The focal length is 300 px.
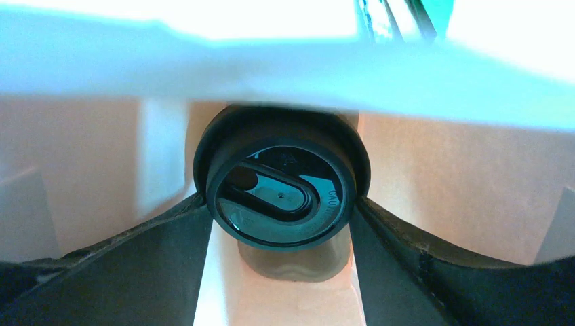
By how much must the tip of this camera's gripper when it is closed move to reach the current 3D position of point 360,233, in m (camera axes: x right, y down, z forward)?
(0.035, 0.012, -0.025)

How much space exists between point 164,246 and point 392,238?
69 mm

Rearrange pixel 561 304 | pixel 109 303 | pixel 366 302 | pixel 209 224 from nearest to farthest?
pixel 561 304, pixel 109 303, pixel 366 302, pixel 209 224

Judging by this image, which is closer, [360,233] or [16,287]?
[16,287]

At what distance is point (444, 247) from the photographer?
79 millimetres

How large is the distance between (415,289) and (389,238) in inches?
0.79

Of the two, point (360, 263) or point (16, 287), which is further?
point (360, 263)

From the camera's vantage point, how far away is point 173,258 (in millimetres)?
97

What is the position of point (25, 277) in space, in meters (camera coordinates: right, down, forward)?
(-0.039, 0.017, 0.044)

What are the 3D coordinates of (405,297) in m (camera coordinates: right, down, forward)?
(0.032, 0.037, 0.079)

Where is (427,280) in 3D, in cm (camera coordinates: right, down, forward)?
(3.2, 2.7, 6.7)

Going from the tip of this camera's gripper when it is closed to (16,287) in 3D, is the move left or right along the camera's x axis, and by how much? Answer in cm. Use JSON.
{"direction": "left", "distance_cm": 3.8}

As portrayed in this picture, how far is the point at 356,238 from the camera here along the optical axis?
5.15 inches

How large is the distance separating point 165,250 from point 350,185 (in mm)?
73

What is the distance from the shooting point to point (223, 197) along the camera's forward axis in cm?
12.3

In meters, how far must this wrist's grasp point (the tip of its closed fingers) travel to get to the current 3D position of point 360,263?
0.050

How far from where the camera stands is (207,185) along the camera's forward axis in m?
0.119

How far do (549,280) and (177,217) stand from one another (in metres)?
0.098

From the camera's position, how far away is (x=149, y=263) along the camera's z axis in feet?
0.260

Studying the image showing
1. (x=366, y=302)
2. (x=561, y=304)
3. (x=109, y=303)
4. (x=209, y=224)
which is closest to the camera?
(x=561, y=304)

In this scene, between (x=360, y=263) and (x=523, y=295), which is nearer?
(x=523, y=295)

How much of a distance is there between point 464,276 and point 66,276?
0.070 m

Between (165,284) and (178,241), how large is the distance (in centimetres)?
1.5

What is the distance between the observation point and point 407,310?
0.077 metres

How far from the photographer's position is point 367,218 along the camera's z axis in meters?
0.114

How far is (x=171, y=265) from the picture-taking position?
0.309ft
